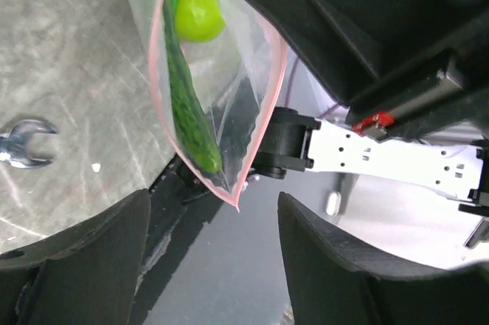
* **the silver wrench @ (2, 147) left or right of hand:** left
* **the silver wrench @ (2, 147) z-depth (inches):** 11.1
